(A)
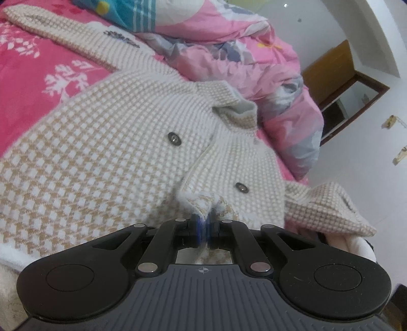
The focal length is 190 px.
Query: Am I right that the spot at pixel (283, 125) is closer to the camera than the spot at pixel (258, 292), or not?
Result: no
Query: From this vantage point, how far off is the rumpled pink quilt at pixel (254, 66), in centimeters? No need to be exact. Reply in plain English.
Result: The camera is separated from the rumpled pink quilt at pixel (254, 66) by 69 centimetres.
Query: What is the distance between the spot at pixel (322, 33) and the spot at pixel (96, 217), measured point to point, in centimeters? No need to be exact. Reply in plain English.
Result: Between the spot at pixel (322, 33) and the spot at pixel (96, 217), the distance is 292 centimetres.
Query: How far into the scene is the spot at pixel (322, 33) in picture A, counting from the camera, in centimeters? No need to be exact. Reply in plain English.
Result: The range from the camera to the spot at pixel (322, 33) in picture A is 169 centimetres.
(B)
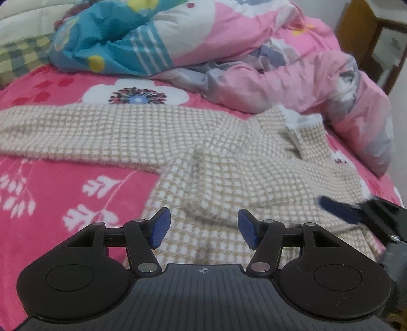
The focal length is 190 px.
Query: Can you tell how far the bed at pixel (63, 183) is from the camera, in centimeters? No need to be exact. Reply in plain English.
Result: By my estimate, the bed at pixel (63, 183) is 18 centimetres from the camera.
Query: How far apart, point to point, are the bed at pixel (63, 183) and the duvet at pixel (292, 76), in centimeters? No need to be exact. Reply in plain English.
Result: Between the bed at pixel (63, 183) and the duvet at pixel (292, 76), the distance is 58 centimetres.
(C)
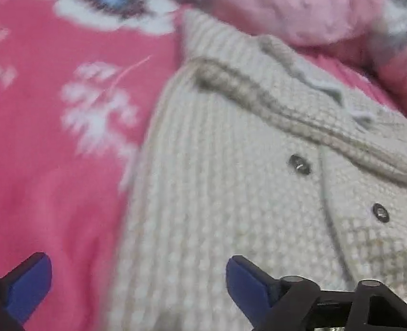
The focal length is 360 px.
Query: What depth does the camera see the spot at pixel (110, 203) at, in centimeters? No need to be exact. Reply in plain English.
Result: The spot at pixel (110, 203) has a depth from the camera of 22 centimetres.
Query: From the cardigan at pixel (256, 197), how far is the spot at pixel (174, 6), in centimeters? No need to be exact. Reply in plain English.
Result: The cardigan at pixel (256, 197) and the spot at pixel (174, 6) sit about 41 centimetres from each other.
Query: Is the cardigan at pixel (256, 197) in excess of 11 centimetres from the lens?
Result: yes
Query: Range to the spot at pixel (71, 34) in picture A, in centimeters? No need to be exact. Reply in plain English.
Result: Looking through the camera, the spot at pixel (71, 34) in picture A is about 24 centimetres away.
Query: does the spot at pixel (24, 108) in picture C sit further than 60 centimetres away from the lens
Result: no
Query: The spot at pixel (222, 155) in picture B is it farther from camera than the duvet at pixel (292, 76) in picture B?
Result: no
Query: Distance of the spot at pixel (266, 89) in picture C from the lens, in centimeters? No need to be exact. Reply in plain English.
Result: The spot at pixel (266, 89) in picture C is at a depth of 40 centimetres.
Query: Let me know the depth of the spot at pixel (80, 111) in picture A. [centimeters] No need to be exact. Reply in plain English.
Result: From where the picture was taken, the spot at pixel (80, 111) in picture A is about 18 centimetres away.
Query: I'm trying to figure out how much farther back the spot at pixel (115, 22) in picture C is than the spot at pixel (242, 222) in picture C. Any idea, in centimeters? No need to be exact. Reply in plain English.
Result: Taking the spot at pixel (242, 222) in picture C as the reference, the spot at pixel (115, 22) in picture C is farther away by 18 centimetres.
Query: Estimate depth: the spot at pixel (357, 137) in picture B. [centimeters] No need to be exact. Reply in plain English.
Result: The spot at pixel (357, 137) in picture B is at a depth of 51 centimetres.
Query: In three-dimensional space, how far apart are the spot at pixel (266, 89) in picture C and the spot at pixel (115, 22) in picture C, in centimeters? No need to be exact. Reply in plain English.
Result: Going straight from the spot at pixel (266, 89) in picture C to the spot at pixel (115, 22) in picture C covers 21 centimetres.
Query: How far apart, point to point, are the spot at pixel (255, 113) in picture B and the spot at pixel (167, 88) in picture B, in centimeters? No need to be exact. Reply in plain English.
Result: The actual distance between the spot at pixel (255, 113) in picture B and the spot at pixel (167, 88) in picture B is close to 23 centimetres.
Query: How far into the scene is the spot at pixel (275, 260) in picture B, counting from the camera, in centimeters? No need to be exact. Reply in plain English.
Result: The spot at pixel (275, 260) in picture B sits 7 centimetres from the camera.
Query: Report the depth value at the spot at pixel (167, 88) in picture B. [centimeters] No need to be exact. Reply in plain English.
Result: The spot at pixel (167, 88) in picture B has a depth from the camera of 42 centimetres.
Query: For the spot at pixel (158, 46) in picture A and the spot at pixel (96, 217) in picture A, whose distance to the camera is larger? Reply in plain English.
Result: Of the spot at pixel (158, 46) in picture A and the spot at pixel (96, 217) in picture A, the one with the larger depth is the spot at pixel (158, 46) in picture A.
